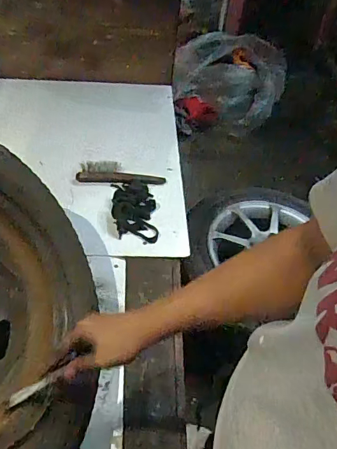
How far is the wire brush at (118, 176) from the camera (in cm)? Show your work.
Opposite edges: (75, 175), (165, 178)
Real span parallel to the image plane ≈ 21.3 cm
Span in pixels = √((165 − 75)² + (178 − 175)²) = 90 px
Focal length ≈ 410 px
Depth = focal length × real span ÷ span in pixels = 410 × 21.3 ÷ 90 = 97.0 cm
